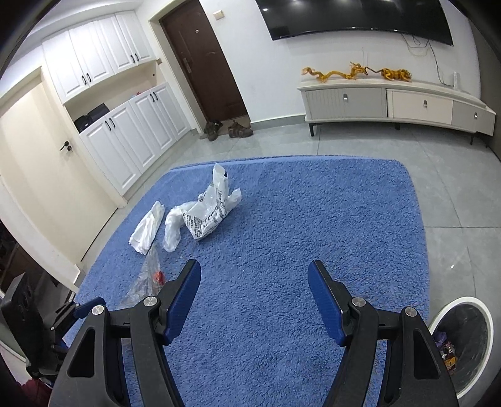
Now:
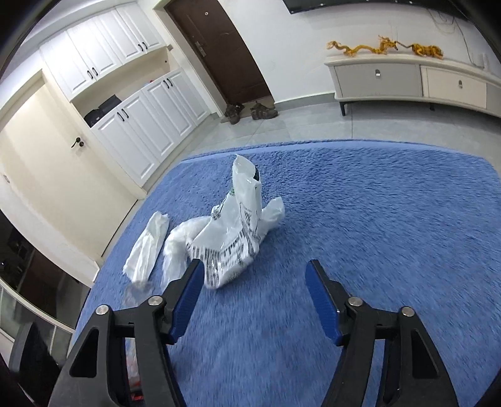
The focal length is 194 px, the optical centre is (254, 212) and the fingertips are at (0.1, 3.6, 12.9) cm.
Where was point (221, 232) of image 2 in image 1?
[204, 209]
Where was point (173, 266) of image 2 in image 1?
[171, 231]
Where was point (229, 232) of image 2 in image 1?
[209, 209]
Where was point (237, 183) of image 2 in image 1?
[215, 178]
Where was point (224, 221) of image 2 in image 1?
[205, 201]
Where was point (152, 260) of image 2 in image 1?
[153, 233]
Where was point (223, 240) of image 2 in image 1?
[205, 214]
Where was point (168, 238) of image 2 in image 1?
[167, 215]
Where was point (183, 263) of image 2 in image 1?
[178, 230]
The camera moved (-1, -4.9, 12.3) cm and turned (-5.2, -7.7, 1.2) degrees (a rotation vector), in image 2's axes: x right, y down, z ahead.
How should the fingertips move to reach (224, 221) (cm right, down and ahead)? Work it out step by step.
Same point in image 1: (205, 201)
Lens distortion: small
With the camera's turn undone = (205, 201) rotated by (5.2, 7.7, -1.2) degrees = (231, 184)
Disparity in y = 184 - 221 = -37 px
Pixels from centre = 184 - 212 = -28 px
Depth = (focal length × move down - pixels from centre × move ahead) / disparity = (194 × (-4.9) - (-28) × 12.3) / (-37) = (-950.6 - (-344.4)) / (-37) = -606.2 / (-37) = 16.4 cm
Right of the camera = (x - centre x) × depth / focal length = (224 - 254) × 16.4 / 194 = -2.5 cm
Down from the camera = (y - centre y) × depth / focal length = (221 - 212) × 16.4 / 194 = 0.8 cm
Offset = (right, down, depth) - fingertips = (-2.5, 0.8, 16.4) - (0.1, 3.6, 12.9) = (-2.6, -2.8, 3.5) cm
Is that point where the fingertips would close? no
